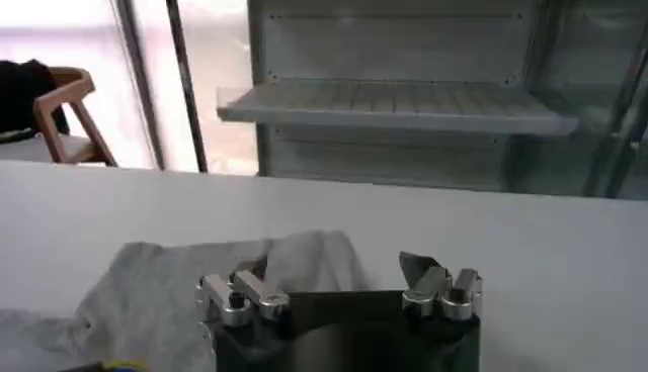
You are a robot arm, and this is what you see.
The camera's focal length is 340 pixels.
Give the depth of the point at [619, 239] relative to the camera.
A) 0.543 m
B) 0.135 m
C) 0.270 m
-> C
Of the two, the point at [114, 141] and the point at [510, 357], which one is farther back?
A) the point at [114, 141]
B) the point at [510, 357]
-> A
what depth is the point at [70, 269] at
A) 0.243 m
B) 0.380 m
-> A
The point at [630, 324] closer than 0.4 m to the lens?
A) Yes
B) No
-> A
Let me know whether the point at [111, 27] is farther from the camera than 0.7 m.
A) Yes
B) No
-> A
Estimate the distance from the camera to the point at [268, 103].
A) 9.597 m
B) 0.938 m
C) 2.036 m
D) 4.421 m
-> B
